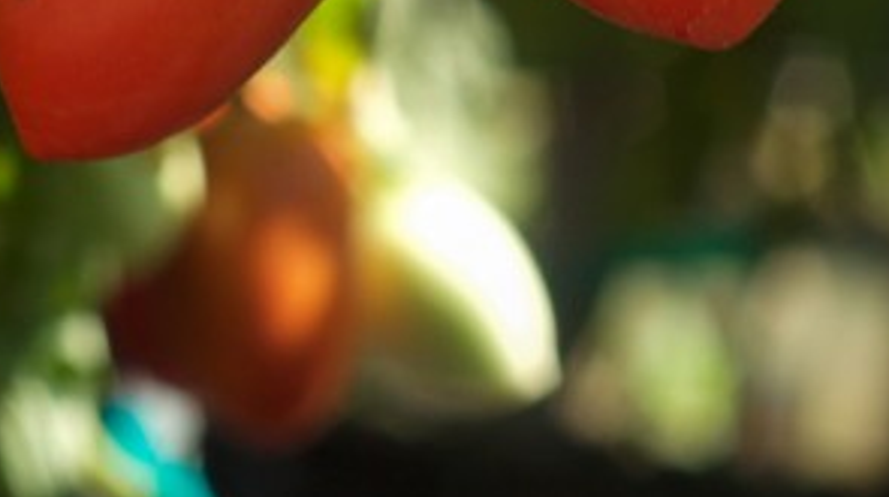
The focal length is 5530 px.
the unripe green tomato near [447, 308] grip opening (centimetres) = 3.7
